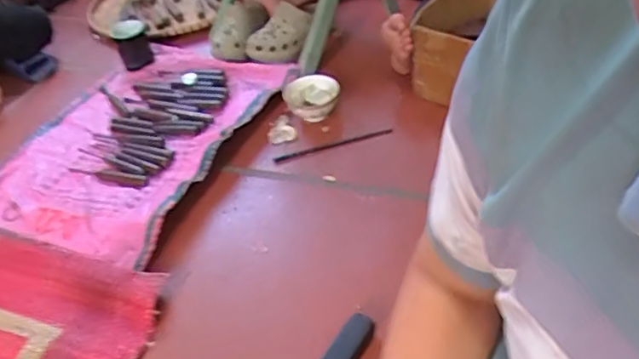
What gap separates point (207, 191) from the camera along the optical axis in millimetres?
939

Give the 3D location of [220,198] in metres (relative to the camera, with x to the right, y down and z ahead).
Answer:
(-0.170, 0.033, 0.946)

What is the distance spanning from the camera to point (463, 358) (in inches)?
15.78

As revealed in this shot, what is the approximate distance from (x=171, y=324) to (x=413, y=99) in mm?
609

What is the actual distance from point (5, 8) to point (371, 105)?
84.2 cm

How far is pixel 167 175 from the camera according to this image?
3.236ft

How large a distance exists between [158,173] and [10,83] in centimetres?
59.5

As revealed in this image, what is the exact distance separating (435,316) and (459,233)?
88 millimetres

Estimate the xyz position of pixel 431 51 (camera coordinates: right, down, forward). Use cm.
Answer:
(19.8, -22.7, 97.9)

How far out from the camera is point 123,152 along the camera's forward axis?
3.514 feet

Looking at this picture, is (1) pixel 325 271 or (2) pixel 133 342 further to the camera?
(1) pixel 325 271

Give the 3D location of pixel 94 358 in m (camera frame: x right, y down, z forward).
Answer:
(-0.306, 0.244, 0.751)

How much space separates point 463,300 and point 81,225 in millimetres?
715

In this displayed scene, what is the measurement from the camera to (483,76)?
0.28 meters

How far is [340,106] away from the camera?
1070mm

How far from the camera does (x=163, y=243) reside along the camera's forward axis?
86.0cm

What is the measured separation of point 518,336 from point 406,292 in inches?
5.04

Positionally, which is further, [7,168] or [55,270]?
[7,168]

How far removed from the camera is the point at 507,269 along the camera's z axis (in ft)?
0.96

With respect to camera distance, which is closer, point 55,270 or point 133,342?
point 133,342

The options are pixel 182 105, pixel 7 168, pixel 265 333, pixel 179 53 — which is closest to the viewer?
pixel 265 333

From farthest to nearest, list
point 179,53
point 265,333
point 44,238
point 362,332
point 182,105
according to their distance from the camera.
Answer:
point 179,53, point 182,105, point 44,238, point 265,333, point 362,332

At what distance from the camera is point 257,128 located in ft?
3.45
